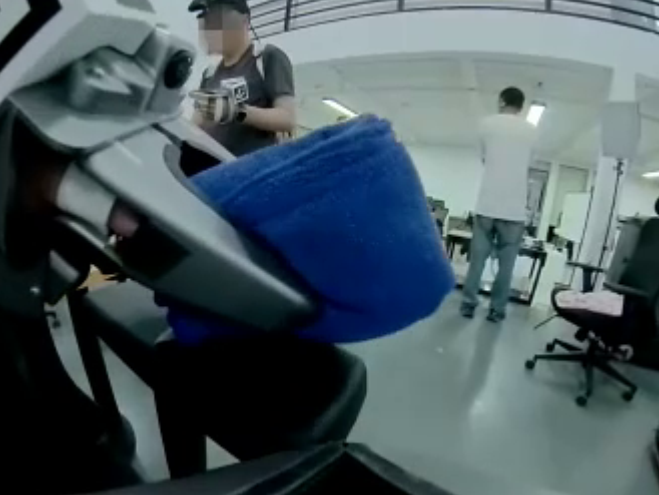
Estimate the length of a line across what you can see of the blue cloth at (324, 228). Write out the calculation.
Physical size ~ 9.7 cm
Edge pixels: (292, 140), (365, 340)
Size in pixels = sqrt((365 - 292)**2 + (340 - 140)**2) = 213 px
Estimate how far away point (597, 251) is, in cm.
207.3
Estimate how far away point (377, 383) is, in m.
1.46
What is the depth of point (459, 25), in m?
2.31
